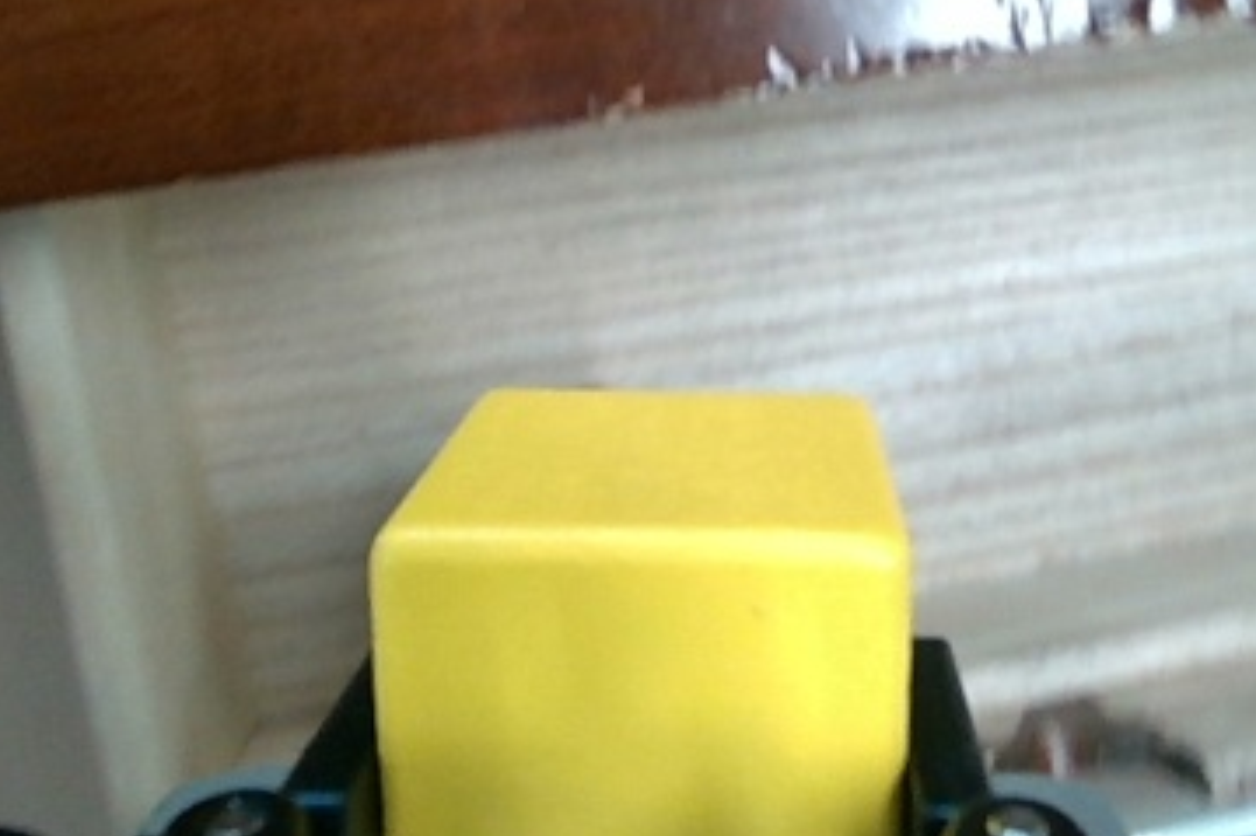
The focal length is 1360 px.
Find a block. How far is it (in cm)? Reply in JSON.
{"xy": [641, 697], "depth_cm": 12.4}
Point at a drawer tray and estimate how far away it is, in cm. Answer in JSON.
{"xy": [1033, 320], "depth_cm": 28.6}
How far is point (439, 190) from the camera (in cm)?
26.9
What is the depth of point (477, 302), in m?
0.272
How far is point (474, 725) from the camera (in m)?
0.124
